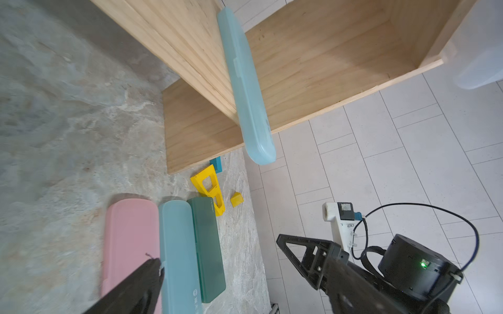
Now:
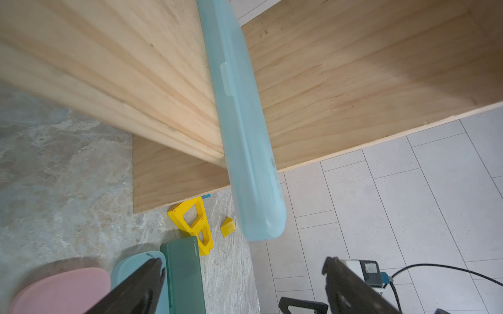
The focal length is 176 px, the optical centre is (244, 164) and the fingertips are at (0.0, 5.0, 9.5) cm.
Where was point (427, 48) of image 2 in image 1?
[363, 44]
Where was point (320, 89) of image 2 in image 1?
[299, 74]
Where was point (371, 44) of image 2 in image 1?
[331, 43]
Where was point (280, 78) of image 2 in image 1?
[273, 68]
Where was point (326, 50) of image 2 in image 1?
[303, 47]
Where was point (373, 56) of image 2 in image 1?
[332, 51]
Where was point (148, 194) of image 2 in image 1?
[178, 158]
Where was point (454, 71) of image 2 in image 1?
[379, 58]
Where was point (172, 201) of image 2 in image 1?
[197, 161]
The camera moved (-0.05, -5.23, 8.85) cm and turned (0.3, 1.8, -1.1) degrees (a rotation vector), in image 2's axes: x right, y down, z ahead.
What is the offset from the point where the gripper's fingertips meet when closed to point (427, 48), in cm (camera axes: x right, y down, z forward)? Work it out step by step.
Same point in image 1: (363, 44)
Lens distortion: small
With the camera's turn undone = (363, 44) rotated by (-0.3, -1.8, 1.1) degrees = (357, 50)
Disparity in x = 357 − 427 = -70 px
Pixels from centre = 357 − 244 = 113 px
Depth = (focal length × move right − pixels from centre × move ahead) / disparity = (176 × (-0.05) − 113 × 8.85) / (-70) = (-8.8 − 1000.05) / (-70) = -1008.85 / (-70) = 14.4 cm
Right of the camera ≈ 14.9 cm
Down from the camera ≈ -9.0 cm
Offset = (right, down, depth) − fingertips = (14.9, -9.0, 14.4) − (0.0, 5.0, 9.5) = (14.9, -14.0, 4.9) cm
Is that point where the fingertips would close? no
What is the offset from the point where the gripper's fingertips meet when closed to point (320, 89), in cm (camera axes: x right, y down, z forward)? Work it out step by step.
Same point in image 1: (299, 74)
Lens distortion: small
With the camera's turn undone = (299, 74) rotated by (-0.3, -1.8, 1.1) degrees = (295, 77)
Disparity in x = 295 − 320 = -25 px
Pixels from centre = 295 − 244 = 51 px
Depth = (focal length × move right − pixels from centre × move ahead) / disparity = (176 × (-0.05) − 51 × 8.85) / (-25) = (-8.8 − 451.35) / (-25) = -460.15 / (-25) = 18.4 cm
Right of the camera ≈ 8.0 cm
Down from the camera ≈ -7.4 cm
Offset = (right, down, depth) − fingertips = (8.0, -7.4, 18.4) − (0.0, 5.0, 9.5) = (8.0, -12.4, 8.9) cm
Is that point where the fingertips would close? no
